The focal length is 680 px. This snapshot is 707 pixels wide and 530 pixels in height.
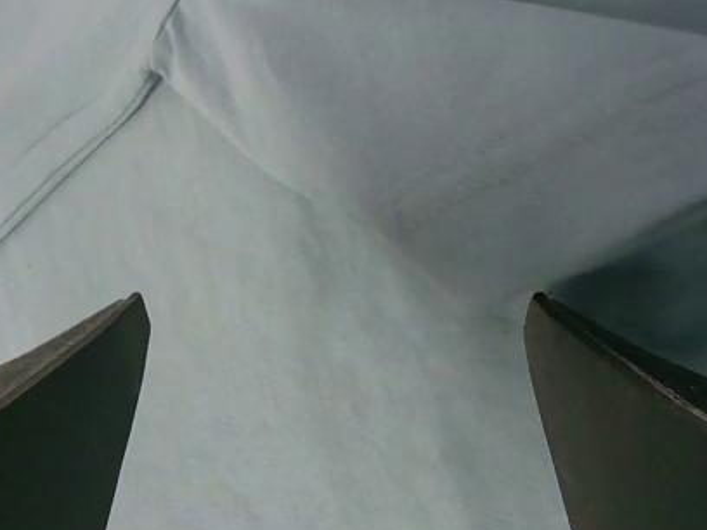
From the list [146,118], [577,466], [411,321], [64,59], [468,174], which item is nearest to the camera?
[577,466]

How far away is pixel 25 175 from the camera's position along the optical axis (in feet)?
0.99

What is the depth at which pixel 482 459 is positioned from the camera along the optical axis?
16.7 centimetres

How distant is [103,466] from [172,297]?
121 millimetres

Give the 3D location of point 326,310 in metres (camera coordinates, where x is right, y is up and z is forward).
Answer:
(-0.008, -0.013, 0.194)

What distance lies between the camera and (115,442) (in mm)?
130

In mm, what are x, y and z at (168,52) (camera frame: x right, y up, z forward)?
(-62, 71, 221)

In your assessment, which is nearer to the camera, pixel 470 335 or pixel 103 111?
pixel 470 335

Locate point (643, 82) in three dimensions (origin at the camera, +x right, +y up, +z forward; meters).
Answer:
(0.053, 0.033, 0.122)

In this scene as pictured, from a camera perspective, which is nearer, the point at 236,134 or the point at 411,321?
the point at 411,321

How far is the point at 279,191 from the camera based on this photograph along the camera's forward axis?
20.1 cm

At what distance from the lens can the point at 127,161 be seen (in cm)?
25.1

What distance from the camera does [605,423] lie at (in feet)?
0.36

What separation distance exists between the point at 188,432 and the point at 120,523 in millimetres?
69

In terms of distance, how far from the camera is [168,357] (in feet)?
0.81

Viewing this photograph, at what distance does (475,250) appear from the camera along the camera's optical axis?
15.3cm

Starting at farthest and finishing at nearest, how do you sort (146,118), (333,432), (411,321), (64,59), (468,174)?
(64,59) → (146,118) → (333,432) → (411,321) → (468,174)

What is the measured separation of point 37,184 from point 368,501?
20.3cm

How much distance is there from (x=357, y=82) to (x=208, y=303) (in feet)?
0.32

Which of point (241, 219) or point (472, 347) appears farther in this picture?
point (241, 219)

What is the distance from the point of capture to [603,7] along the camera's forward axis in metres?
0.13

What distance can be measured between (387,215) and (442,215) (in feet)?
0.06
